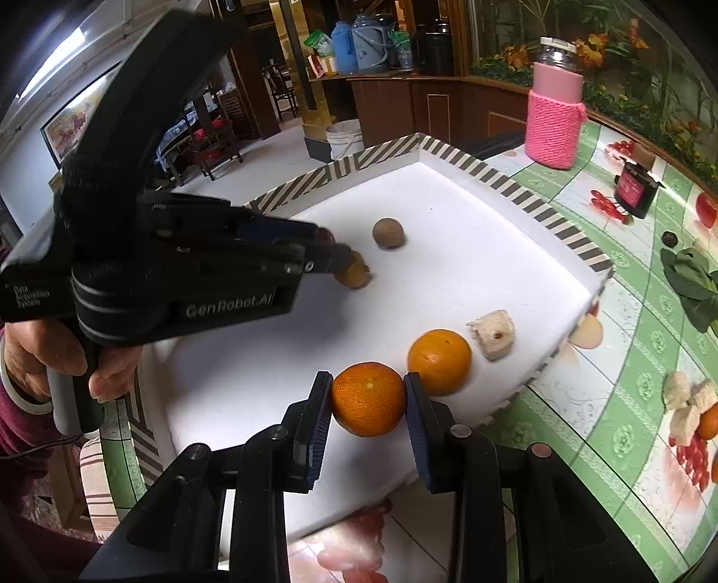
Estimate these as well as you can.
Question: The small yellow-brown fruit at (354, 276) is the target. Does the orange at (368, 399) need to go farther from the camera or closer to it to reach it? Answer with one word.
Answer: Farther.

Question: quick one: in the image, would the orange at (368, 399) go down or up to get to the small yellow-brown fruit at (354, 276)?
Answer: Up.

Question: Using the round brown fruit at (387, 233) as the baseline, is the orange at (368, 399) farther from the camera or closer to it?
Answer: Closer.

Question: How far should the round brown fruit at (387, 233) move left/right, up/down and forward/back, in the camera's frame, to reach where the pale chunk at (492, 334) is? I need it in inches.
Answer: Right by 2.0 inches, down by 2.6 inches and back by 2.3 inches.

Question: Assess: is the round brown fruit at (387, 233) too wide for a finger spread of 0.37 inches?
Answer: Yes.

Question: For the orange at (368, 399) to end up at the pale chunk at (492, 334), does it shift right or left?
Answer: Right.

